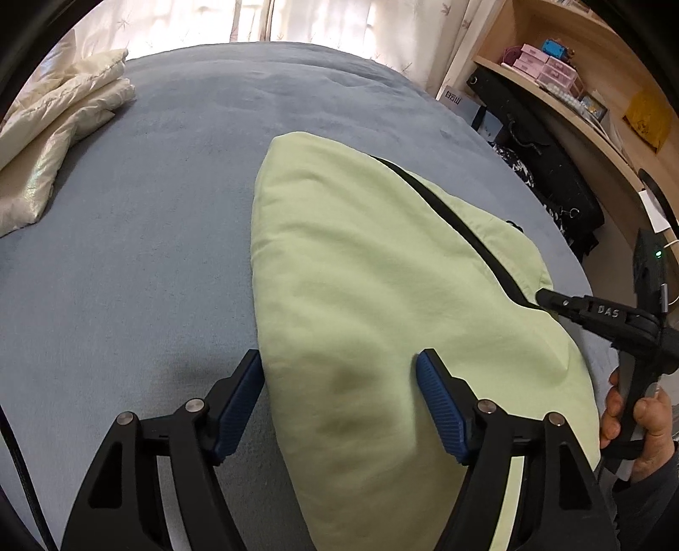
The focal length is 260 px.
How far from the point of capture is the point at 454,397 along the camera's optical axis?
7.9 centimetres

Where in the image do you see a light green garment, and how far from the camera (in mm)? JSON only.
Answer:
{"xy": [361, 263], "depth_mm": 130}

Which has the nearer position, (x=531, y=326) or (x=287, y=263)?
(x=287, y=263)

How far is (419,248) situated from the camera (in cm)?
15.2

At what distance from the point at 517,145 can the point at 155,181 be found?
3.216 ft

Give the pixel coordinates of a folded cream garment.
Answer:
(55,127)

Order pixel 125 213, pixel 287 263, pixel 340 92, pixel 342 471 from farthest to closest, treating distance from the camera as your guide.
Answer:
pixel 340 92, pixel 125 213, pixel 287 263, pixel 342 471

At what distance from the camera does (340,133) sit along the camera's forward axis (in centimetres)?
26.7

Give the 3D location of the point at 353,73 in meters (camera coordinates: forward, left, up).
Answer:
(0.461, -0.036, 0.508)

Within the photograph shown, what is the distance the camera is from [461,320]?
135 millimetres

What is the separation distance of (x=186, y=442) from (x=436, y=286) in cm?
13.7

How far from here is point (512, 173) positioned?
419mm

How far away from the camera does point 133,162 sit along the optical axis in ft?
0.543

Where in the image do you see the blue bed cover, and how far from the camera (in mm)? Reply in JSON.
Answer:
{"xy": [149, 212], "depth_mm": 148}

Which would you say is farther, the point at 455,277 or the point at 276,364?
the point at 455,277

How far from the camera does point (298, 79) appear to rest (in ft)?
1.154

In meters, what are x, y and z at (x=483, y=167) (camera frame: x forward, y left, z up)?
(0.363, -0.249, 0.209)

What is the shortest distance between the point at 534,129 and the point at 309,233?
896 mm

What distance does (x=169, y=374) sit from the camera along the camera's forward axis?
10.7 cm

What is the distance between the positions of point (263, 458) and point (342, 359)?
0.066m
